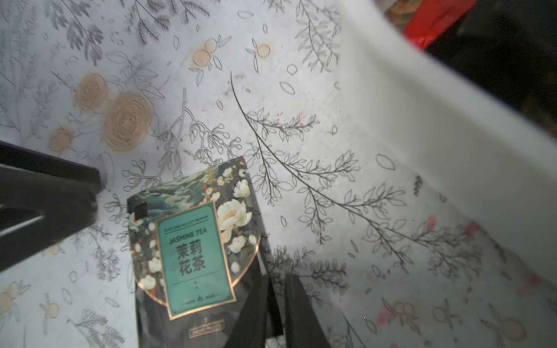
Tell me how far into the scene pixel (72,99) sits, measured from the camera. [cm] Round it. Answer: Pixel (72,99) has a depth from the camera of 15 centimeters.
Report the depth value at pixel (178,14). [cm] Round it. Answer: Measured from the camera, pixel (178,14) is 14 centimeters away.
Estimate the distance from the camera to pixel (49,97). [cm] Round it. Answer: The distance between the camera and pixel (49,97) comes out to 15 centimeters.
Estimate the true distance between pixel (178,14) and pixel (49,97). [cm] Round it. Answer: Pixel (178,14) and pixel (49,97) sit about 12 centimeters from each other.
Say the depth of pixel (122,318). [cm] Round it. Answer: The camera is separated from pixel (122,318) by 12 centimeters.
Guess how far pixel (171,104) is from the lens. [cm] Round it. Answer: The picture puts pixel (171,104) at a depth of 13 centimeters.
Estimate how far from the lens pixel (79,158) is. [cm] Round it. Answer: The camera sees pixel (79,158) at a depth of 14 centimeters.
Find the distance between pixel (482,218) and the camera. [cm] Round it. Answer: The distance between the lens and pixel (482,218) is 9 centimeters.
